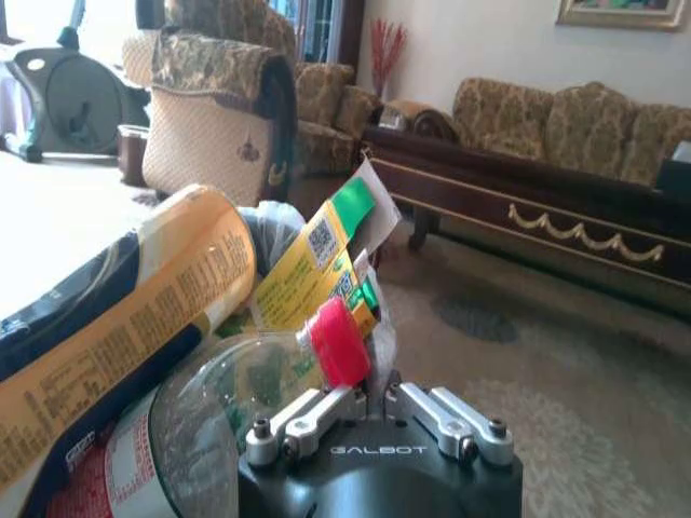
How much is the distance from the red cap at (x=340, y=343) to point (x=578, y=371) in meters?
1.37
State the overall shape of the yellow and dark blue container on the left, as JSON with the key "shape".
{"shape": "cylindrical"}
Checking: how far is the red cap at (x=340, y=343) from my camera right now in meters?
0.16
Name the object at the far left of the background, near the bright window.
An exercise bike
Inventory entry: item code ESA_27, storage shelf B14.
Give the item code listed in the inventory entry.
The item code is ESA_27.
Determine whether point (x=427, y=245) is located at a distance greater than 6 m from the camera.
No.
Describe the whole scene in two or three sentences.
A black gripper marked GALBOT is in the foreground of a living room, next to a clear plastic bottle, a yellow and dark blue container and some colourful packaging. Behind them are patterned sofas and armchairs, a dark wooden piece of furniture with gold trim, and a patterned carpet. Bright light comes in from the left, where an exercise machine stands.
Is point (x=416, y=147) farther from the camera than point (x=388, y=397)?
Yes.
